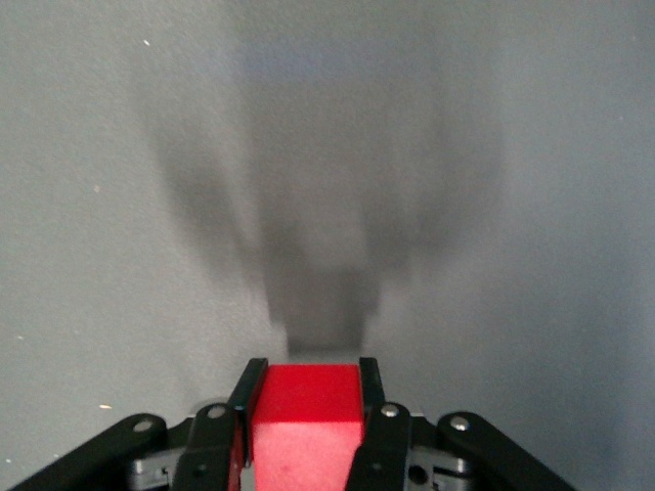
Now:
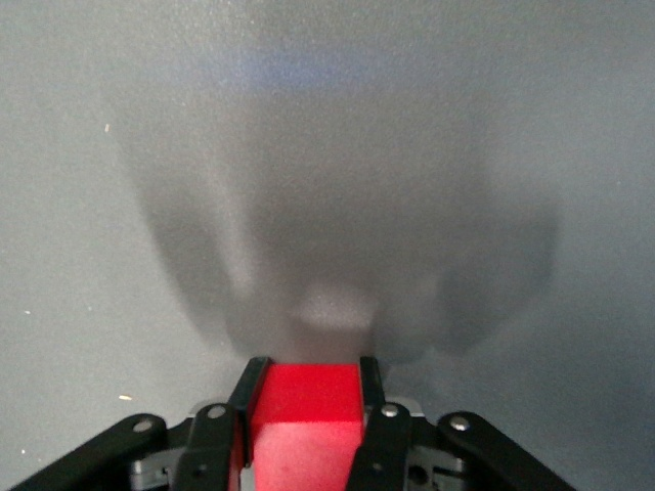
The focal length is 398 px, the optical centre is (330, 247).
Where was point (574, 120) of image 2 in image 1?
[451, 185]
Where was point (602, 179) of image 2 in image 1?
[474, 226]
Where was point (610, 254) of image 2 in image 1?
[484, 280]
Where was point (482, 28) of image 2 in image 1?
[383, 121]
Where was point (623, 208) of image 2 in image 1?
[491, 246]
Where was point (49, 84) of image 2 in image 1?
[48, 156]
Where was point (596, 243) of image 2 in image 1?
[473, 272]
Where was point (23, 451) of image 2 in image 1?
[8, 460]
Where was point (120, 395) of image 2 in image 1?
[100, 404]
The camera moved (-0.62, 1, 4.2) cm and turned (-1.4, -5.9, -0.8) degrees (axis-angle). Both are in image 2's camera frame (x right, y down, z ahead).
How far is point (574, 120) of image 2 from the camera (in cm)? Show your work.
In image 1: (451, 185)
Lens distortion: small
With the camera's turn undone = (451, 185) rotated by (1.4, 5.9, 0.8) degrees = (499, 174)
Disparity in x = 499 - 574 = -75 px
Pixels from centre = 499 - 330 = 169 px
Depth = (focal length * move right - pixels from centre * move ahead) / disparity = (398 * (-0.62) - 169 * 4.2) / (-75) = (-246.76 - 709.8) / (-75) = -956.56 / (-75) = 12.8 cm
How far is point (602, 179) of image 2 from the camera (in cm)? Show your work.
In image 1: (474, 226)
Lens distortion: small
With the camera's turn undone = (474, 226) rotated by (1.4, 5.9, 0.8) degrees = (523, 217)
Disparity in x = 523 - 602 = -79 px
Pixels from centre = 523 - 330 = 193 px
Depth = (focal length * move right - pixels from centre * move ahead) / disparity = (398 * (-0.62) - 193 * 4.2) / (-79) = (-246.76 - 810.6) / (-79) = -1057.36 / (-79) = 13.4 cm
